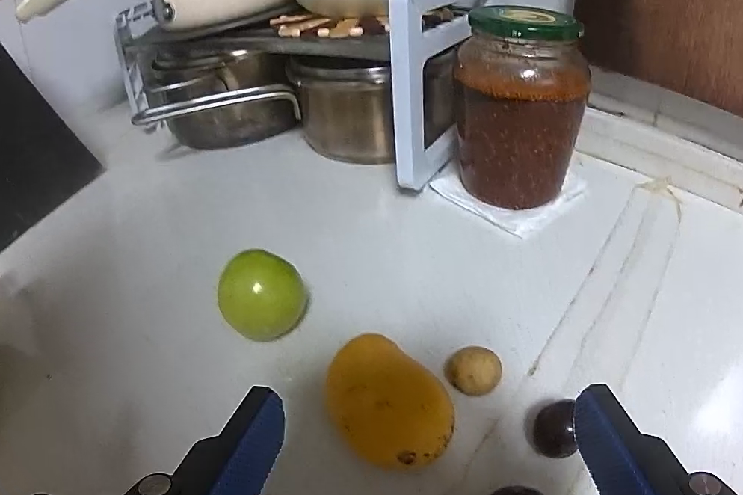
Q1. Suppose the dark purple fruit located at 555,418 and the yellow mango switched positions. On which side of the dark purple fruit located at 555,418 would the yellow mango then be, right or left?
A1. right

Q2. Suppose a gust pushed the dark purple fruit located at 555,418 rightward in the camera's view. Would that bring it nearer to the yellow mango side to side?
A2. no

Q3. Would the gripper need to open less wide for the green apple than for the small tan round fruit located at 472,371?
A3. no

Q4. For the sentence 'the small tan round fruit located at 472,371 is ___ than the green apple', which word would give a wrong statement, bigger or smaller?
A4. bigger

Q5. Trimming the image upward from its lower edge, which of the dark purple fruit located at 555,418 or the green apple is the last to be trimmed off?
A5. the green apple

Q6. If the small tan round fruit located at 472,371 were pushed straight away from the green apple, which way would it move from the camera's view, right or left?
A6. right

